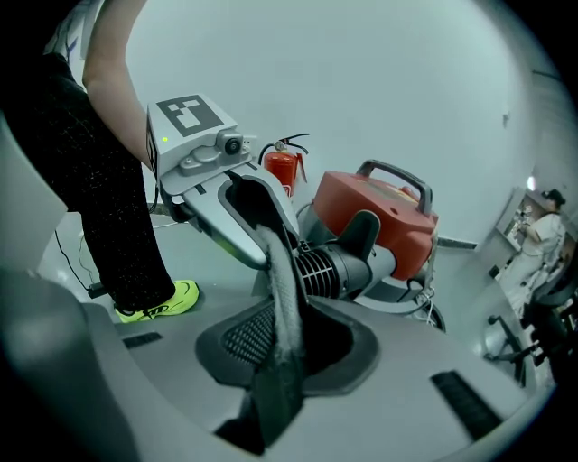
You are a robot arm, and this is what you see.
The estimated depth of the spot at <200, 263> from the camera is 0.50 meters.
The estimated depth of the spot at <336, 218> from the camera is 0.17 meters.
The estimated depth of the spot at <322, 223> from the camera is 0.19 meters.
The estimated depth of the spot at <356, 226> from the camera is 0.12 meters.
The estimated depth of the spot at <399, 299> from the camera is 0.15 meters.
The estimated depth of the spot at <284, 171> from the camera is 0.47 meters.
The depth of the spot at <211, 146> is 0.11 meters.
